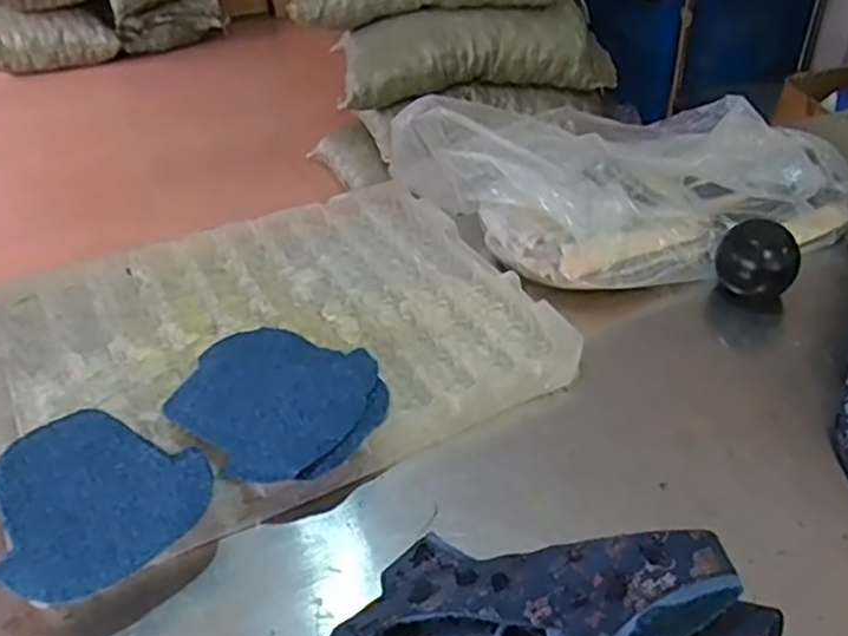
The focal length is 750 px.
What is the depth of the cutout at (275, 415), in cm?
58.9
